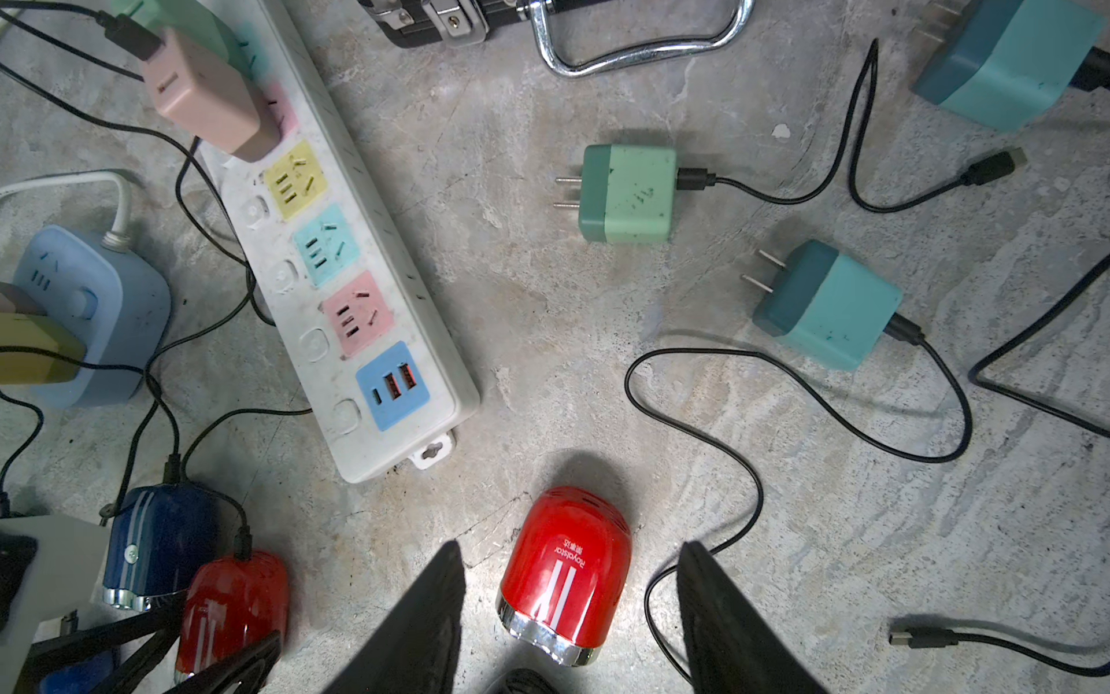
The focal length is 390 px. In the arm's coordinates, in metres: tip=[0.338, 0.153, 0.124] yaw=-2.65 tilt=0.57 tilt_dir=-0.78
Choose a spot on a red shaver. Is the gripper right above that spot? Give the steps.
Red shaver: pixel (235, 600)
Going straight down, the gripper lands at: (607, 462)
Offset right in the picture ~ -0.210 m
Offset up in the picture ~ -0.077 m
Picture right, in the arm's axes = (cos(yaw), sin(yaw)) = (cos(-2.65), sin(-2.65)) = (-0.882, -0.472)
Picture up, in the arm's axes = (-sin(yaw), cos(yaw)) = (0.472, -0.882)
Move = offset right * picture right + offset up * picture up = -0.210 * (-0.882, -0.472) + (-0.077) * (0.472, -0.882) = (0.149, 0.167) m
Goal = tip + move = (0.338, 0.153) + (0.149, 0.167) = (0.487, 0.320) m
Distance to move = sqrt(0.149**2 + 0.167**2) = 0.224 m
Lined up (within 0.02 m)? 0.224 >= 0.02, so no
